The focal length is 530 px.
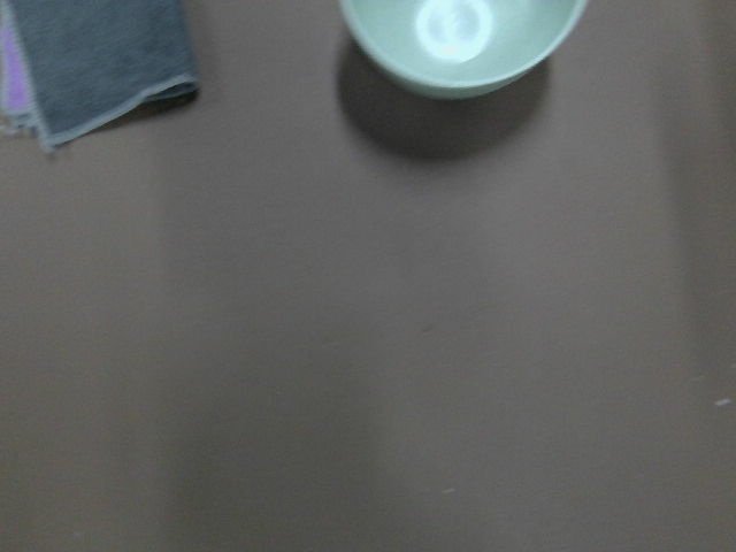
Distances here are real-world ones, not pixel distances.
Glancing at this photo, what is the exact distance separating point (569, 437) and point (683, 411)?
0.067 meters

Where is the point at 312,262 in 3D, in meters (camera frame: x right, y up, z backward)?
(-0.035, 0.007, -0.327)

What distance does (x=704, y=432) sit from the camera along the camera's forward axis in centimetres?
30.4

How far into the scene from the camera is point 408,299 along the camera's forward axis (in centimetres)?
32.2

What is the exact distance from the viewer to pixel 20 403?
32.9 cm

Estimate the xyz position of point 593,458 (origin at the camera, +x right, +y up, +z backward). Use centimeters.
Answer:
(12.9, -10.6, -30.6)

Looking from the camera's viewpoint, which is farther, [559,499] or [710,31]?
[710,31]

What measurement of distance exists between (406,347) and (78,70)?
0.275 metres

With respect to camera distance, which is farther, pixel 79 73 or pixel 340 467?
pixel 79 73

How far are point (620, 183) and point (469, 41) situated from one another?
12.7cm

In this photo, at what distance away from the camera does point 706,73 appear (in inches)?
12.73

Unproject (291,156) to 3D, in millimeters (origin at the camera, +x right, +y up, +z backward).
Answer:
(-49, 74, -334)

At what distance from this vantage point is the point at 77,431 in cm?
32.6

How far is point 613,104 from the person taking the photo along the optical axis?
32.5 cm

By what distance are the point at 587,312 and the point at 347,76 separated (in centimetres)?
20.6

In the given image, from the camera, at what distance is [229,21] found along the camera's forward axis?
0.345 meters

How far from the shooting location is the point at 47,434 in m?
0.327

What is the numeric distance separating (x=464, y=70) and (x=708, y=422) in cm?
25.2

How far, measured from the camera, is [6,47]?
350 millimetres

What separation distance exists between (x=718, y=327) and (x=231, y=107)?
12.73 inches

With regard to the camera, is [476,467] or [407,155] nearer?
[476,467]
